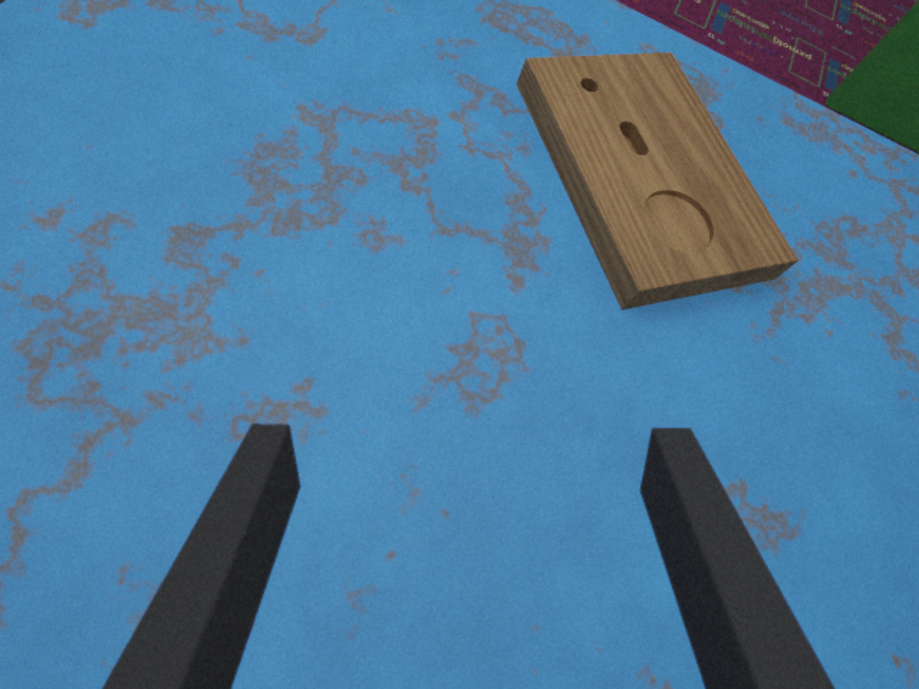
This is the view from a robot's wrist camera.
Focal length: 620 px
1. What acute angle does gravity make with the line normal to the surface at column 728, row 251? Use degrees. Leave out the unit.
0
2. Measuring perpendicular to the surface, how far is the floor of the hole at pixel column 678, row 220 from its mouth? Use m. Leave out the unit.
0.004
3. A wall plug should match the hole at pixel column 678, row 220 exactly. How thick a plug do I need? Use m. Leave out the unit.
0.045
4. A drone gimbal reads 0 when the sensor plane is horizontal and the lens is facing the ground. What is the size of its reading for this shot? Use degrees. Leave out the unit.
29
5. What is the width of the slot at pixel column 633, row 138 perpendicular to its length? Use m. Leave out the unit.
0.013
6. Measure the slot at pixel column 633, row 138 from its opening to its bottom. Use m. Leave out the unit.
0.011
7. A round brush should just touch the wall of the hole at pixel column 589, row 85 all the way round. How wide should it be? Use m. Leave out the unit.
0.012
